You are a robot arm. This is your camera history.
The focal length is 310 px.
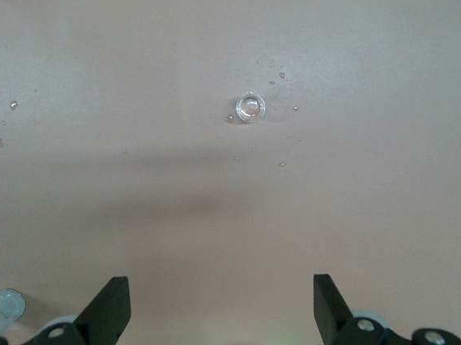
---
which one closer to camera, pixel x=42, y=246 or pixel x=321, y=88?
Pixel x=321, y=88 is in front.
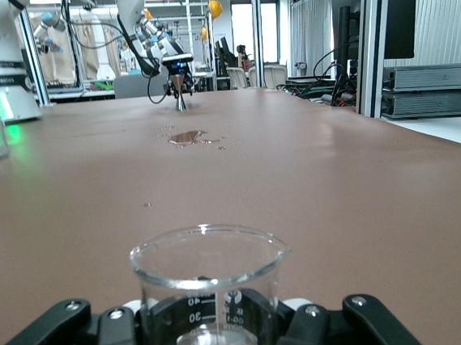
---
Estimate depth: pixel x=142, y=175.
Around 44.4 centimetres.
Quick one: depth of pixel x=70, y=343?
9.9 centimetres, roughly.
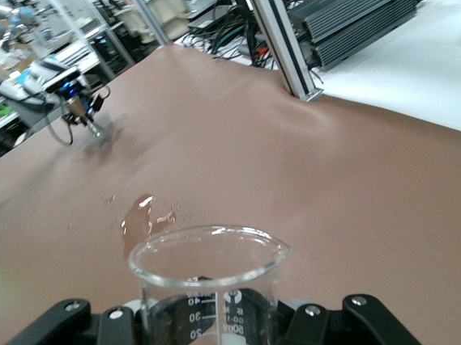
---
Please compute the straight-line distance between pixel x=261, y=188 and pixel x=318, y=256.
approx 15.7 centimetres
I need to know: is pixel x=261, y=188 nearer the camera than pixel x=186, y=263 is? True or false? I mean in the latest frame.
false
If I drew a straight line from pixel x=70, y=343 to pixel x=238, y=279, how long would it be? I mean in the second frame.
Approximately 5.5 centimetres.
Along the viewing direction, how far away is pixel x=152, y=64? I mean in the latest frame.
Maybe 140.4 centimetres.
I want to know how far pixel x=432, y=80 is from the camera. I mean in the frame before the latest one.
Its depth is about 70.6 centimetres.
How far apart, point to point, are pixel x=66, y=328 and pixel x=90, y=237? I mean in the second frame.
The distance is about 20.6 centimetres.
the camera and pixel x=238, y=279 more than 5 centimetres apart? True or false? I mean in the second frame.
true
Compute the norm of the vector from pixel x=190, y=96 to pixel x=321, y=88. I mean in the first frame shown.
Close to 25.0 centimetres.
